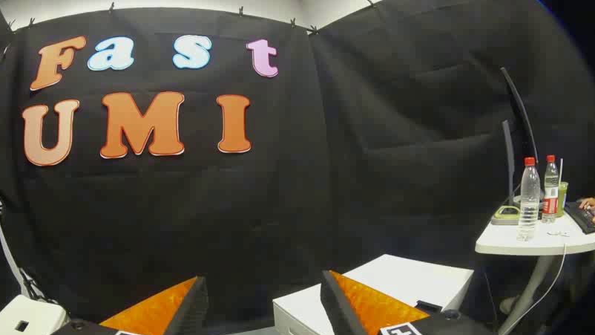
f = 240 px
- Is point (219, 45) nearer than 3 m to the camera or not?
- yep
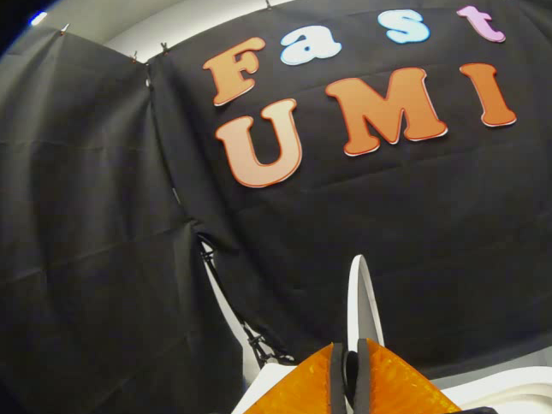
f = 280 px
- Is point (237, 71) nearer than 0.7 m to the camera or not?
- nope
